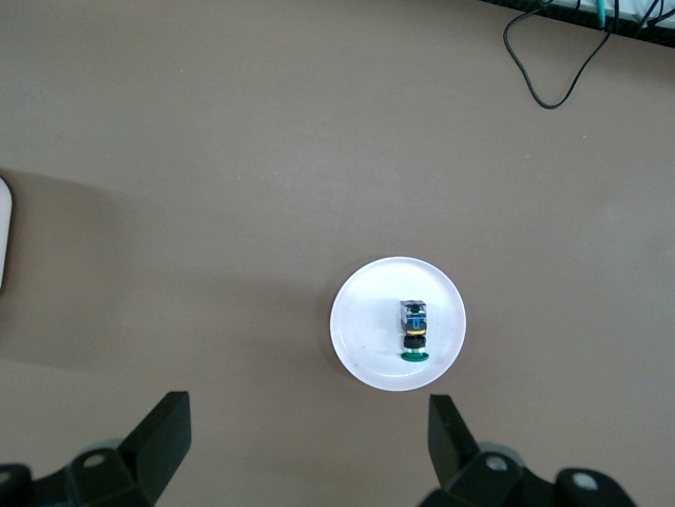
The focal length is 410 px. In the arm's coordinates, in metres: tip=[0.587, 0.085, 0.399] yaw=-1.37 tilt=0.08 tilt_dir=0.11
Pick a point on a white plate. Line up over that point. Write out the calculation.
White plate: pixel (366, 333)
Where the gripper would land: (327, 287)
Offset right in the picture ≈ 0.052 m
Offset up in the picture ≈ -0.064 m
Picture right, in the arm's axes = (cos(yaw), sin(yaw)) = (cos(-1.37), sin(-1.37)) = (0.199, -0.980)
Picture up, in the arm's axes = (-sin(yaw), cos(yaw)) = (0.980, 0.199)
Move = offset right * picture right + offset up * picture up = 0.052 * (0.199, -0.980) + (-0.064) * (0.980, 0.199) = (-0.052, -0.064) m
New position = tip + move = (0.587, 0.085) + (-0.052, -0.064) = (0.535, 0.021) m
Distance to move = sqrt((-0.052)^2 + (-0.064)^2) = 0.082 m
Lined up already (within 0.02 m)? 0.082 >= 0.02, so no
